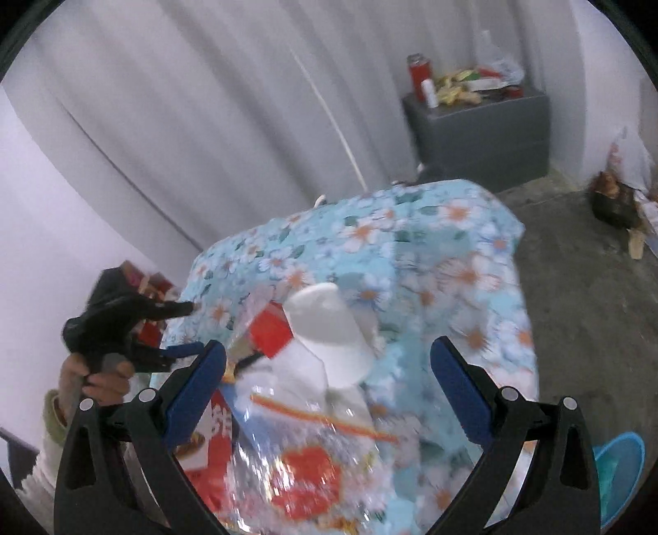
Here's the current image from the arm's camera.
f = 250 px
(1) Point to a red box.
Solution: (269, 336)
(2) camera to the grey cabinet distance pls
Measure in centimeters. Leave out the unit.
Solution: 63.2
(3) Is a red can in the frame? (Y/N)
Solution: Y.
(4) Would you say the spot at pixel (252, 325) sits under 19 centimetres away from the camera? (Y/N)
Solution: N.
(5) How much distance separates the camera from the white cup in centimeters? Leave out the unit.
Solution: 20.9
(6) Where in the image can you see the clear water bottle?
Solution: No clear water bottle in this image.
